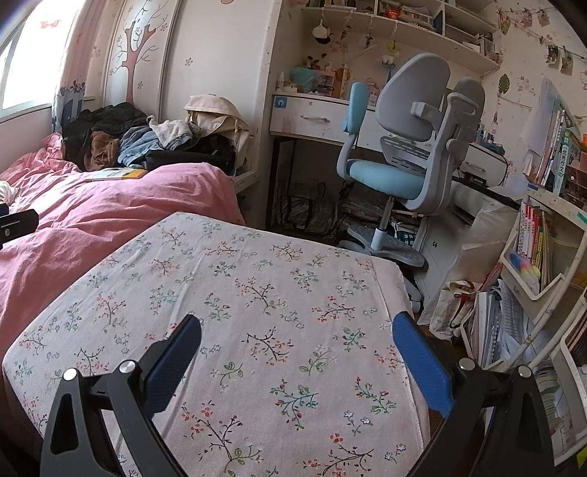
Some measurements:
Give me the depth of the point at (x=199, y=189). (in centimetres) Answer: I'd say 60.7 cm.
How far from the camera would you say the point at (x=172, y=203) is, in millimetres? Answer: I'd estimate 506 mm.
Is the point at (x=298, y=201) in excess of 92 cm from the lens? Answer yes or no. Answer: yes
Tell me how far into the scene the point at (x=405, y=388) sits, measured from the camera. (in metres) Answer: It's 0.195 m away.
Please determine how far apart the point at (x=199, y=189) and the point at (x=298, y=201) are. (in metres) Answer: Just about 0.846 m.
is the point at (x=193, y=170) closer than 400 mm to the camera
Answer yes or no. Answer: no
